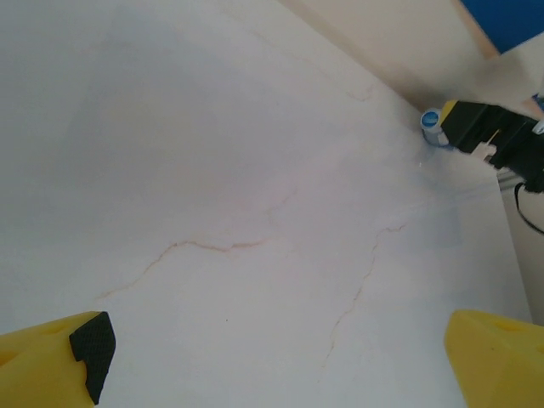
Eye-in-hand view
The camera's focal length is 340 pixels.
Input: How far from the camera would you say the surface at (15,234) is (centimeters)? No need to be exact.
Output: 16 centimeters
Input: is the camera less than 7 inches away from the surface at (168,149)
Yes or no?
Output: no
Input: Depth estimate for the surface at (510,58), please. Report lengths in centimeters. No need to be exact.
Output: 44 centimeters
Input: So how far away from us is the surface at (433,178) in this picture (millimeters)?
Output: 499 millimeters
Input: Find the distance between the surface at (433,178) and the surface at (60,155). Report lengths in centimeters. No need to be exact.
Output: 48 centimeters
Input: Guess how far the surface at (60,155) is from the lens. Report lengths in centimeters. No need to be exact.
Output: 19 centimeters
